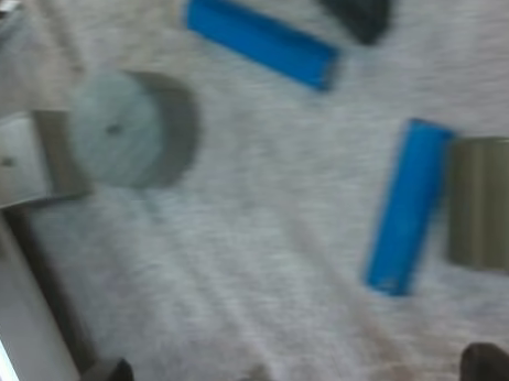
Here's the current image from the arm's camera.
The span of the blue cylinder at [269, 42] from edge to edge is 17 millimetres.
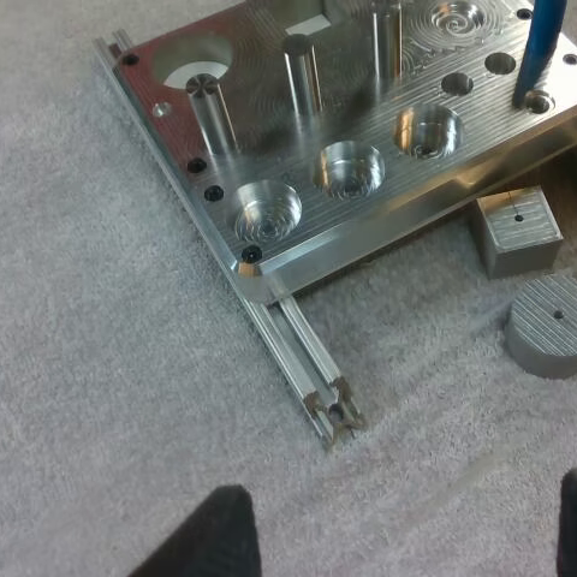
The span of the small metal block at [516, 228] from edge to edge is 47 millimetres.
